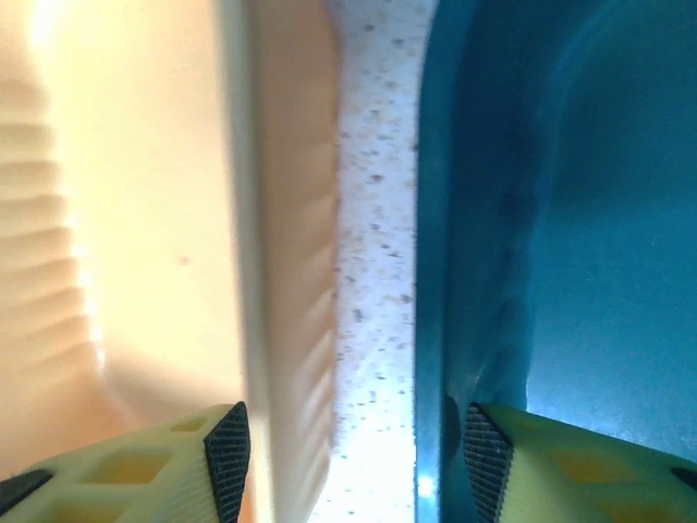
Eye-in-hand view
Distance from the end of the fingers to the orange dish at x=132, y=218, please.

15 centimetres

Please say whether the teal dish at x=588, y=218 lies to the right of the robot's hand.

yes

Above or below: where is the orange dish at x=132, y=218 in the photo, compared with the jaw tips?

above

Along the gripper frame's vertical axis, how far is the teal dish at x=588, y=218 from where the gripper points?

3 centimetres up

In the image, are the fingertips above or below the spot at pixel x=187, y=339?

below

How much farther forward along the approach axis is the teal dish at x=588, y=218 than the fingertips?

4 centimetres

